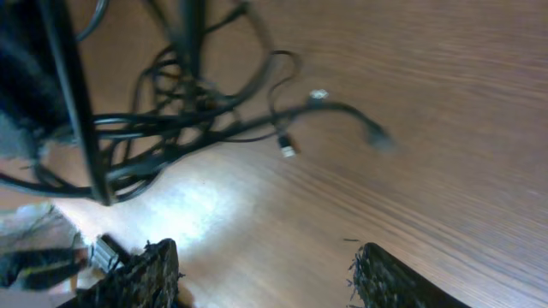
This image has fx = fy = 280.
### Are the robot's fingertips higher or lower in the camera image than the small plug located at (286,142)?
Lower

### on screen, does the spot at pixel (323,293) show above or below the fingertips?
Below

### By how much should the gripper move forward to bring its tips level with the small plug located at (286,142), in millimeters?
296 mm

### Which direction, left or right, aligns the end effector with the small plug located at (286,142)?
Right

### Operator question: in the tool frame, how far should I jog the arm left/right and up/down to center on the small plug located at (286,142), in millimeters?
19 mm right, then 79 mm down

